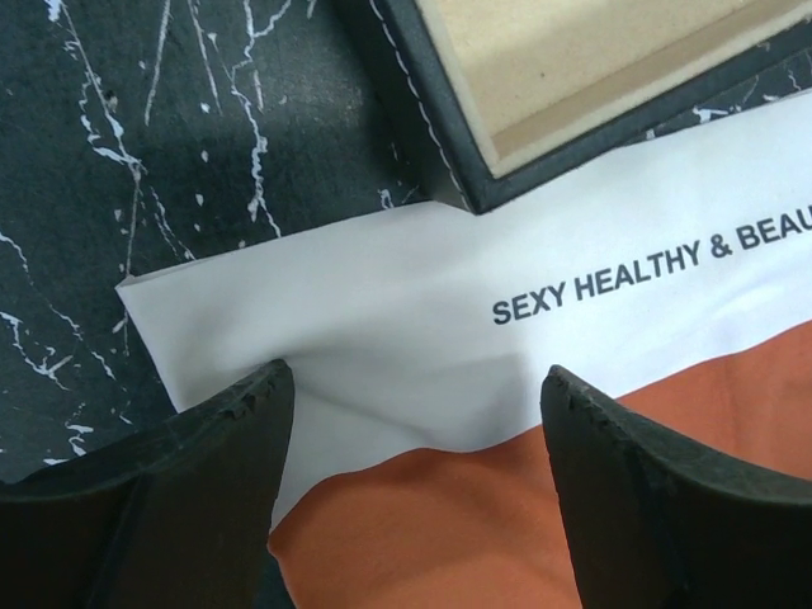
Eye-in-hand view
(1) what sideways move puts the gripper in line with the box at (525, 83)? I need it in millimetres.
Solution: Roughly 28 mm to the right.
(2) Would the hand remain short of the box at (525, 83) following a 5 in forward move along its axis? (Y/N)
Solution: N
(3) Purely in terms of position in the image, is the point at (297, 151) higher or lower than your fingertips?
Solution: In the image, the point at (297, 151) appears higher than the fingertips.
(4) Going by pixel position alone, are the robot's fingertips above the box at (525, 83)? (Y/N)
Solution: N.
